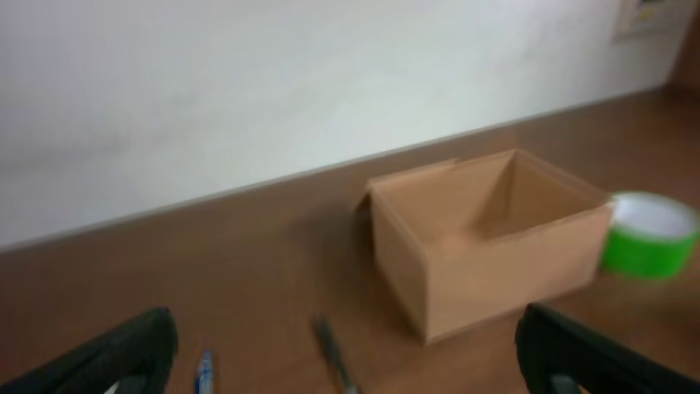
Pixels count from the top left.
Query: In order to align with the blue pen at pixel [205, 371], should the arm translate left or right?
Result: left
Query: In order to align with the grey pen at pixel [329, 346], should the arm translate left or right?
Result: left
Query: How much reach is still needed along the approach axis to get level with the grey pen at pixel [329, 346]? Report lengths in cm.
Result: 17.4 cm
Query: Along the gripper's axis, how far is the blue pen at pixel [205, 371] ahead of the jaws? Report lengths in cm.
Result: 15.4 cm
